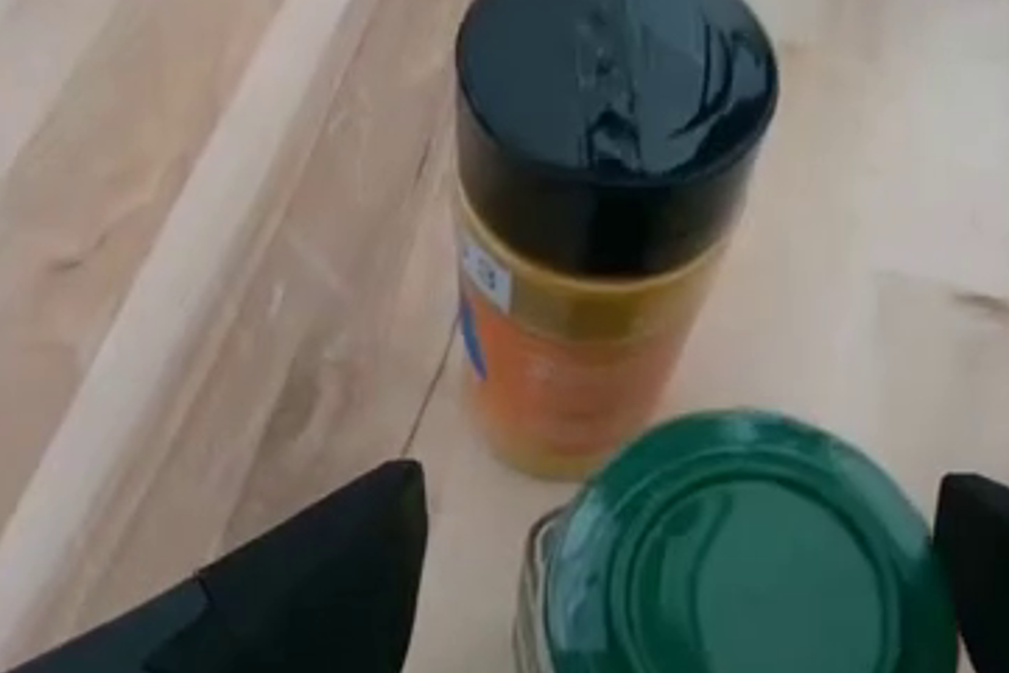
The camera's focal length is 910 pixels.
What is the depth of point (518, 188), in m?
0.120
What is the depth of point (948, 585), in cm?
10.2
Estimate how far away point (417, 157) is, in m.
0.246
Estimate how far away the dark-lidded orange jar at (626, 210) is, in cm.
13.1
